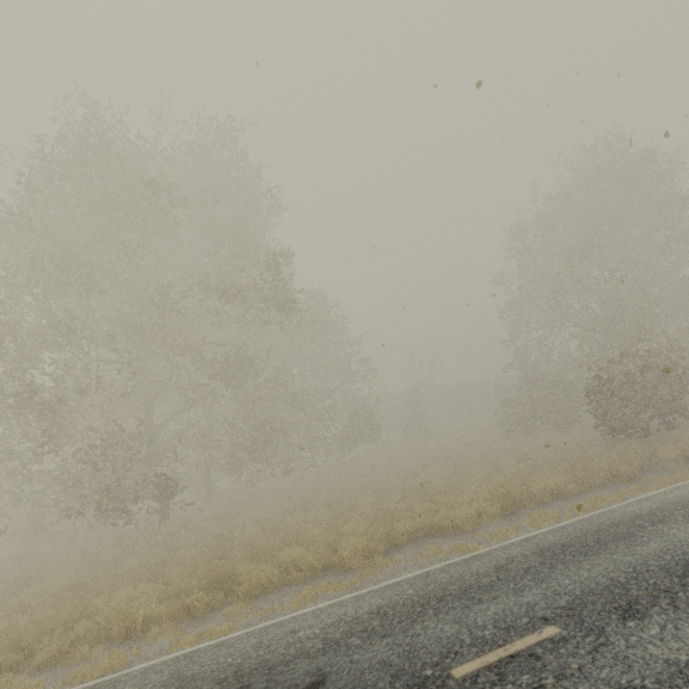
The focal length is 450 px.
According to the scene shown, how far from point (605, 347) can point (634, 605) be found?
955 inches

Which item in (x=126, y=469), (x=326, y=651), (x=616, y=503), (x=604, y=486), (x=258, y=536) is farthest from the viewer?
(x=126, y=469)

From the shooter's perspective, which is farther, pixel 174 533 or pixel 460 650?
pixel 174 533

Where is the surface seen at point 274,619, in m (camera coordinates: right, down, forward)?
(-1.23, 4.98, 8.30)

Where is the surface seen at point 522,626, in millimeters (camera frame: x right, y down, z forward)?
(2311, 3635, 5617)

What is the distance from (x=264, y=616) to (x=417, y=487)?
33.2 ft

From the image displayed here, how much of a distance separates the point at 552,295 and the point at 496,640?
1020 inches

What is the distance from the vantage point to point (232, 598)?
390 inches

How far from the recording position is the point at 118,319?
1814 cm

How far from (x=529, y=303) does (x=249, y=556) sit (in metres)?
25.1

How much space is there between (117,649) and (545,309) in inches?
1044

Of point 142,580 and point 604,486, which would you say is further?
point 604,486

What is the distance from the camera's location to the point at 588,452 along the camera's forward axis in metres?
17.2

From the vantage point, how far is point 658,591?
5.68m

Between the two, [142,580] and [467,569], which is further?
[142,580]

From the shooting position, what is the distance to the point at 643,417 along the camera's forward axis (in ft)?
57.9

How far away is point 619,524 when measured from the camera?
871 centimetres

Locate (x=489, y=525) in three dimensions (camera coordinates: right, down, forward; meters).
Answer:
(3.76, 4.68, 11.31)

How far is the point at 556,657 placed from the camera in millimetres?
4822

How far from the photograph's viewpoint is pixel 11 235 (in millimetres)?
18627

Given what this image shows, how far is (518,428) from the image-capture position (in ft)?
111

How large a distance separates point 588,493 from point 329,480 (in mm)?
15588

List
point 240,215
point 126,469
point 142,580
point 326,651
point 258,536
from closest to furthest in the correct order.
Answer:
point 326,651
point 142,580
point 258,536
point 126,469
point 240,215
